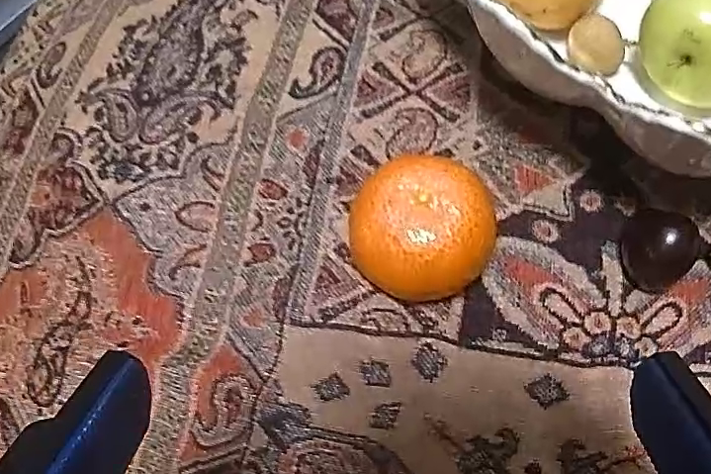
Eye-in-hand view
Q1. the round orange at (x=422, y=222) how wide
In meters, please.
A1. 0.044

Q2. For this image, determine the depth of the green apple at (x=696, y=30). In meters, please.
A2. 0.187

Q3. Distance of the round orange at (x=422, y=222) from the lens? In meters, please.
A3. 0.175

